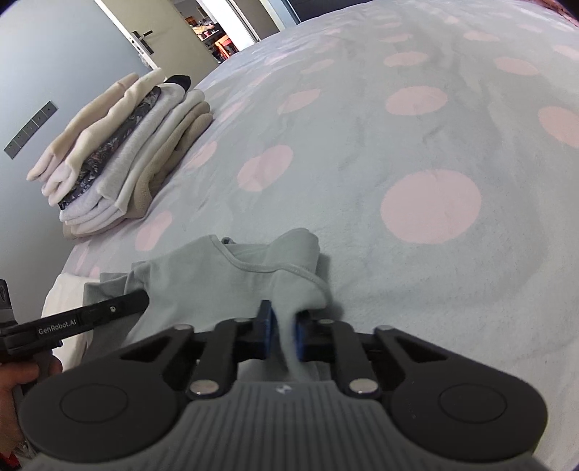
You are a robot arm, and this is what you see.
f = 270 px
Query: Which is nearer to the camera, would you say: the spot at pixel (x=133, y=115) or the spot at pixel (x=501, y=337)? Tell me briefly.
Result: The spot at pixel (x=501, y=337) is closest.
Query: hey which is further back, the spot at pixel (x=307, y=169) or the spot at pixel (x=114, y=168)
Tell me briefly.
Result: That's the spot at pixel (x=114, y=168).
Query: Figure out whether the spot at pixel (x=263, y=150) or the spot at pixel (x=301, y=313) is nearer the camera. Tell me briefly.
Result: That's the spot at pixel (x=301, y=313).
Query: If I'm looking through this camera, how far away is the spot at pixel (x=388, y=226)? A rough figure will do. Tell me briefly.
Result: 171mm or so.
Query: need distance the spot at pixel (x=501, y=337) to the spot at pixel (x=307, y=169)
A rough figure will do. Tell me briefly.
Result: Around 209mm, point to point.
